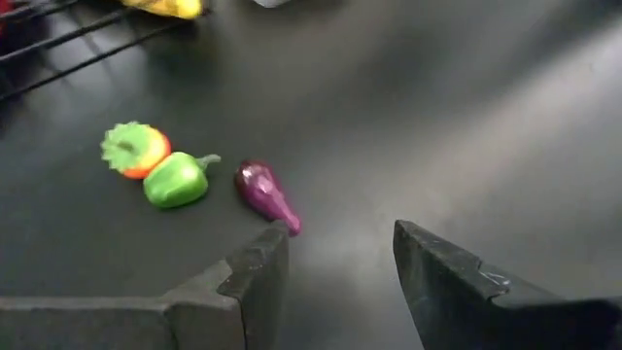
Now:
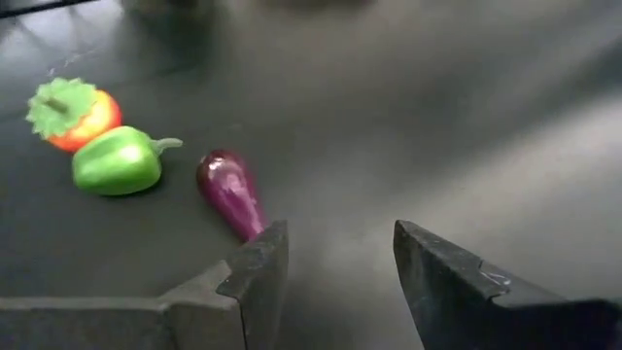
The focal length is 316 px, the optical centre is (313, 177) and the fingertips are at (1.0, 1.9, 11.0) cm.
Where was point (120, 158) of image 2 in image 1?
[179, 178]
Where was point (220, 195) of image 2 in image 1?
[257, 195]
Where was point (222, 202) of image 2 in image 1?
[259, 200]
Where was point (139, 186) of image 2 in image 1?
[194, 195]
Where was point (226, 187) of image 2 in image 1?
[261, 187]
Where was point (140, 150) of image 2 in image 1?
[192, 169]
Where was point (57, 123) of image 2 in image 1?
[128, 159]
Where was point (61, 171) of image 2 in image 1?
[137, 194]
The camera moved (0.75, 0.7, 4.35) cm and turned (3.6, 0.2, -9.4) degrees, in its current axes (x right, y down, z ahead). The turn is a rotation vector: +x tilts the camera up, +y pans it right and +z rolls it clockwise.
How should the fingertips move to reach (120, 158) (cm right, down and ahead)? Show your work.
Match in image 1: (179, 178)
Lens distortion: small
Without the rotation = (179, 178) rotated by (-3.6, -0.2, 9.4) degrees = (178, 176)
Parallax in x = 178 − 120 = 58 px
Pixels from centre = 178 − 313 = -135 px
Depth = (focal length × move right − pixels from centre × move ahead) / parallax = (316 × 0.75 − (-135) × 4.35) / 58 = (237 − (-587.25)) / 58 = 824.25 / 58 = 14.2 cm
Right of the camera = (x − centre x) × depth / focal length = (120 − 313) × 14.2 / 316 = -8.7 cm
Down from the camera = (y − centre y) × depth / focal length = (158 − 177) × 14.2 / 316 = -0.9 cm
From the fingertips = (right, down, depth) − fingertips = (-8.7, -0.9, 14.2) − (1.0, 1.9, 11.0) = (-9.7, -2.8, 3.2) cm
Is that point where the fingertips would close? no
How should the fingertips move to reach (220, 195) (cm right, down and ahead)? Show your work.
Match in image 1: (257, 195)
Lens distortion: small
Without the rotation = (257, 195) rotated by (-3.6, -0.2, 9.4) degrees = (252, 205)
Parallax in x = 252 − 220 = 32 px
Pixels from centre = 252 − 313 = -61 px
Depth = (focal length × move right − pixels from centre × move ahead) / parallax = (316 × 0.75 − (-61) × 4.35) / 32 = (237 − (-265.35)) / 32 = 502.35 / 32 = 15.7 cm
Right of the camera = (x − centre x) × depth / focal length = (220 − 313) × 15.7 / 316 = -4.6 cm
Down from the camera = (y − centre y) × depth / focal length = (195 − 177) × 15.7 / 316 = 0.9 cm
From the fingertips = (right, down, depth) − fingertips = (-4.6, 0.9, 15.7) − (1.0, 1.9, 11.0) = (-5.6, -1.0, 4.7) cm
Is that point where the fingertips would close? no
